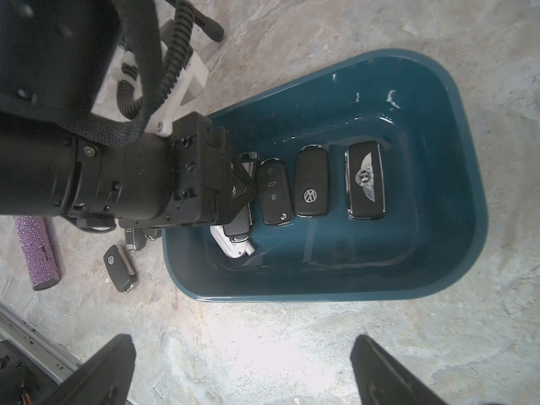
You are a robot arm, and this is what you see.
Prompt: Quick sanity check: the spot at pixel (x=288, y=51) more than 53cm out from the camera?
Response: no

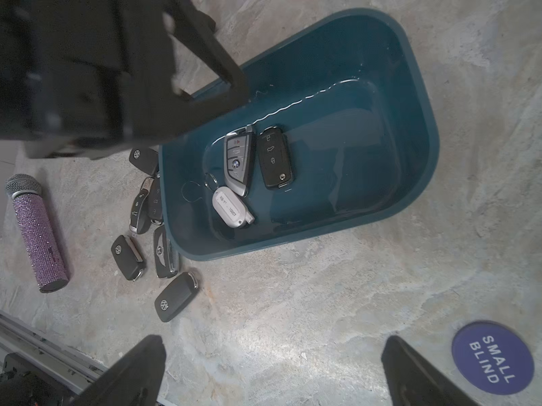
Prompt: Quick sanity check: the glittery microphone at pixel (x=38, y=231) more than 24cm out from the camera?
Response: yes

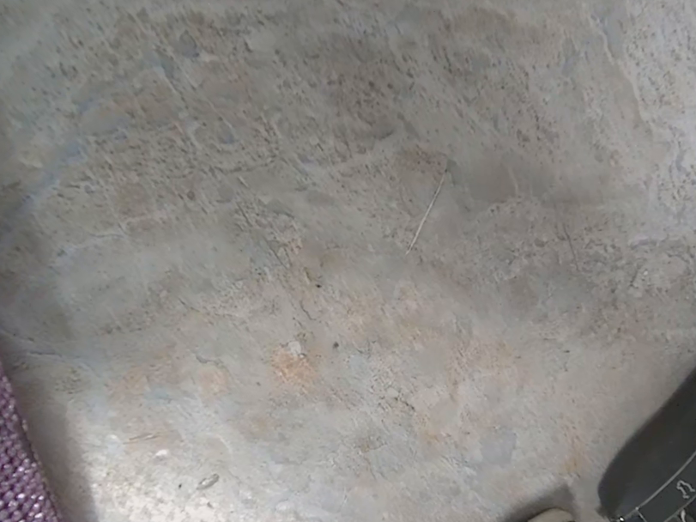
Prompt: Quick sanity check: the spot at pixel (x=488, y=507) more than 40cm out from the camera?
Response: no

